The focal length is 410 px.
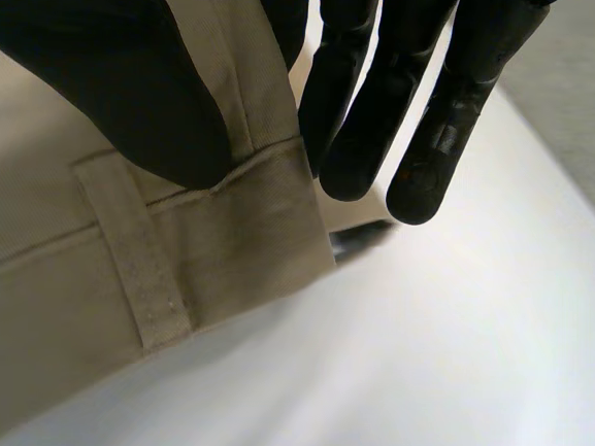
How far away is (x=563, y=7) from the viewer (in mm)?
524

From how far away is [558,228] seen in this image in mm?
518

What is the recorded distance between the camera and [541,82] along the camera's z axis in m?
0.57

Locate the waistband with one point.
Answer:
(221, 236)

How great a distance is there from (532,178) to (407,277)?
27.8 cm

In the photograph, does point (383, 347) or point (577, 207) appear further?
point (577, 207)

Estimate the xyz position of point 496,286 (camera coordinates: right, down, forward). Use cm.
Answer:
(20.8, 6.7, 42.9)

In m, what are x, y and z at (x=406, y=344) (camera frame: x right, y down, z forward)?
(0.094, 0.105, 0.354)

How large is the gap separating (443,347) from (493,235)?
149 millimetres

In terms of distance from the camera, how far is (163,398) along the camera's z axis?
25.7 centimetres

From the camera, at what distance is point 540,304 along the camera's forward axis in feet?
1.49

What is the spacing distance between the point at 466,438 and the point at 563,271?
0.855 feet

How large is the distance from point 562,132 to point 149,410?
2.051 ft

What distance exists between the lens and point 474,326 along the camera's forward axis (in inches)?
15.68

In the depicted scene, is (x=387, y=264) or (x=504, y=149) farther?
(x=504, y=149)

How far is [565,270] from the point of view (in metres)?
0.50

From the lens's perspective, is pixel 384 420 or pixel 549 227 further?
pixel 549 227

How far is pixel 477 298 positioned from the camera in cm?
41.1
